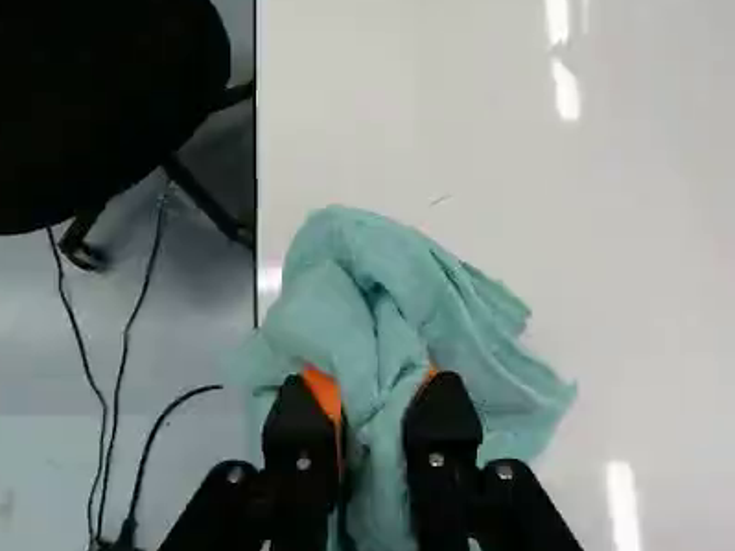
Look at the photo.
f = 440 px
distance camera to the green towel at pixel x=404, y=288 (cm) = 16
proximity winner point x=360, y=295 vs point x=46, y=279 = point x=360, y=295
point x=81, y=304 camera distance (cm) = 108
